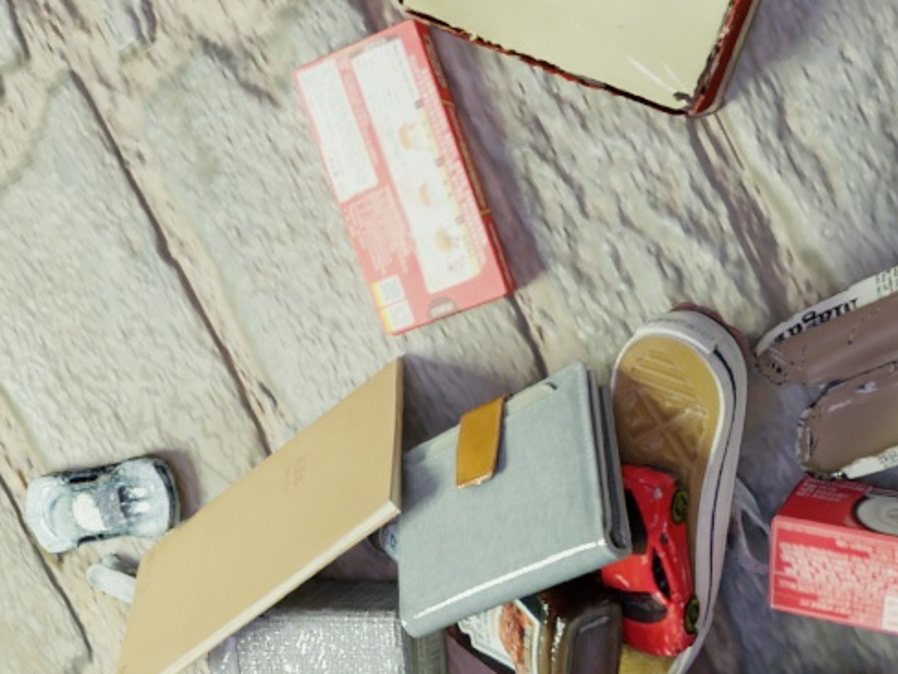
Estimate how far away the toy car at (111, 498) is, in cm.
101.3
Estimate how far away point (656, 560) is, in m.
0.82
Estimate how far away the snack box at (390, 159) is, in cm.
91.2
